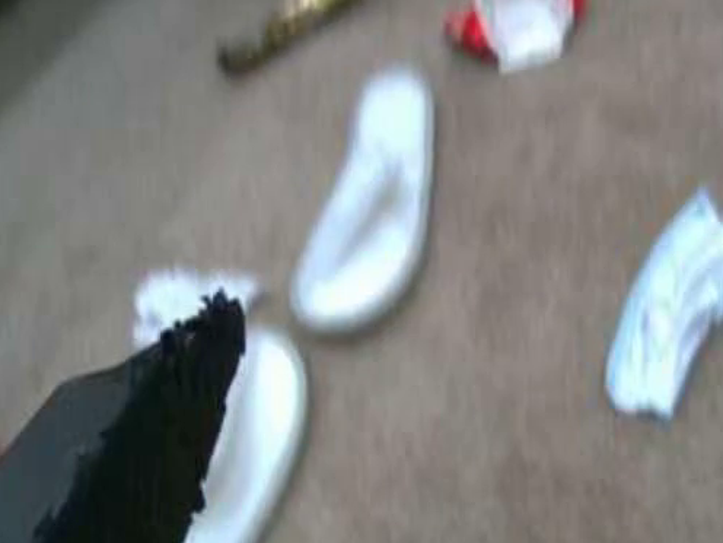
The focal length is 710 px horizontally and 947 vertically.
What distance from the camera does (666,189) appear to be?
587 mm

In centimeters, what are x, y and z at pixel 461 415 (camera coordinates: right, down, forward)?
(7.5, 8.0, 51.5)

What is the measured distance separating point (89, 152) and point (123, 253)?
159 millimetres

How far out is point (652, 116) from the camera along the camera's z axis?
2.110ft

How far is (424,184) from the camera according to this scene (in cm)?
64.5

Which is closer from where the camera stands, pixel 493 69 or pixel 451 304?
pixel 451 304

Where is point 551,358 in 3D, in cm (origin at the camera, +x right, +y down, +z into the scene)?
(14.5, 4.9, 52.0)

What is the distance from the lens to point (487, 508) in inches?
18.38

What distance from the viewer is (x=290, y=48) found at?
0.87 m

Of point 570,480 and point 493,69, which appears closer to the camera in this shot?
point 570,480

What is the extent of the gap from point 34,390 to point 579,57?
56.5cm

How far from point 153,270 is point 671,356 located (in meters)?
0.47

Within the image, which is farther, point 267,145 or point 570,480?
point 267,145

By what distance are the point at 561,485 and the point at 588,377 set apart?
7.2 centimetres

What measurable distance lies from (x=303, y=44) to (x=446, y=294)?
38.0 cm

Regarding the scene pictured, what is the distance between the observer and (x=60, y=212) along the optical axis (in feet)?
2.60

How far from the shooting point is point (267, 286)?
64.9cm

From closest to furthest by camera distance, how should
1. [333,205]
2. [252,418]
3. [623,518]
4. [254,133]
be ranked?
[623,518] → [252,418] → [333,205] → [254,133]

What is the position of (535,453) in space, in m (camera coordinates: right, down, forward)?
(0.123, 0.095, 0.479)

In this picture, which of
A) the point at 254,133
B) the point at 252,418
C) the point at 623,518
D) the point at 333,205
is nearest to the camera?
the point at 623,518

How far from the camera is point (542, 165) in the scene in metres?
0.64

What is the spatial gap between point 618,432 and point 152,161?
54.6 centimetres

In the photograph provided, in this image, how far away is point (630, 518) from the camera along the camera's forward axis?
1.422 feet
